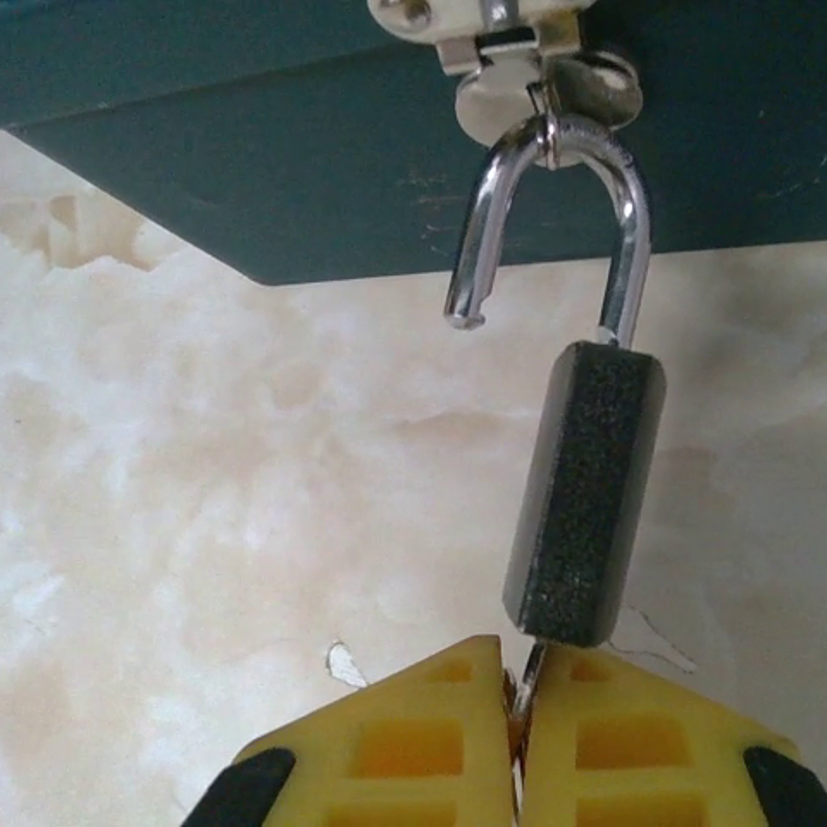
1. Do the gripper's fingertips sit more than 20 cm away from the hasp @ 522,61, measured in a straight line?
No.
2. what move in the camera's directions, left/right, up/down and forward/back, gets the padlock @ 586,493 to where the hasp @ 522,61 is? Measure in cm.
left: 0.6, up: 4.5 and forward: 0.4
